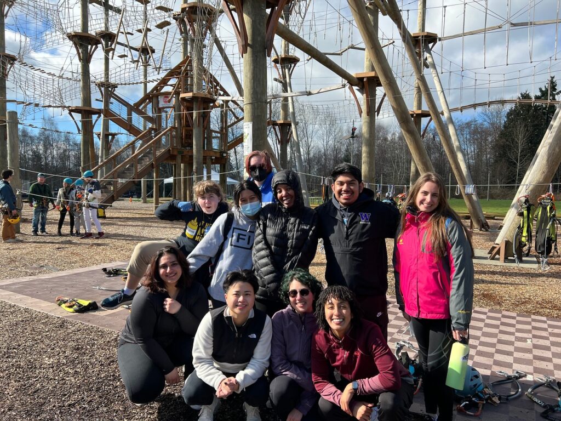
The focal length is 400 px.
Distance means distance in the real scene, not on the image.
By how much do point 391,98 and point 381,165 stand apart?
154ft

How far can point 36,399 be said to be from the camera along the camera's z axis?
2801 mm

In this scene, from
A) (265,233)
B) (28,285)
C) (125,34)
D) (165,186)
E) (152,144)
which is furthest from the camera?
(165,186)

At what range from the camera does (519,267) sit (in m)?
8.12

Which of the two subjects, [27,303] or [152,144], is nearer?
[27,303]

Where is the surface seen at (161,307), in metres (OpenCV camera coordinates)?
(-0.84, 0.69, 2.79)

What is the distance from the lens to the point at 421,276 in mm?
2525

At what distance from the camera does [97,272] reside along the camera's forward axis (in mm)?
6914

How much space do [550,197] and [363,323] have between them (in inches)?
307

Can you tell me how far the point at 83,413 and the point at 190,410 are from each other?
702 millimetres

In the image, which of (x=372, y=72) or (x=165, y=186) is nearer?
(x=372, y=72)

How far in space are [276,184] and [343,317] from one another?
973mm

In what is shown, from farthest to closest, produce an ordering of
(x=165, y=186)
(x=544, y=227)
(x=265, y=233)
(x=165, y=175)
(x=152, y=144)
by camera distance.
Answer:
(x=165, y=175)
(x=165, y=186)
(x=152, y=144)
(x=544, y=227)
(x=265, y=233)

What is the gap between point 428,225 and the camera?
8.30 ft

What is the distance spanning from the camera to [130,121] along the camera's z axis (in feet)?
69.6

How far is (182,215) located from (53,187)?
156 feet

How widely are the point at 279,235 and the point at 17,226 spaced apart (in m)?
11.0

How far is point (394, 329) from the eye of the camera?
14.5 feet

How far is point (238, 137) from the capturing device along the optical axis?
2330 cm

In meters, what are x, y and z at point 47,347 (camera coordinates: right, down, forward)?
(-2.19, 1.29, 3.72)

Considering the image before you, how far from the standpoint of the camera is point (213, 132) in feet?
71.3

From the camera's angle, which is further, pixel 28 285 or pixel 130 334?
pixel 28 285

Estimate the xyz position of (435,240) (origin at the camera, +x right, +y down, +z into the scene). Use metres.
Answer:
(0.97, 0.19, 2.47)
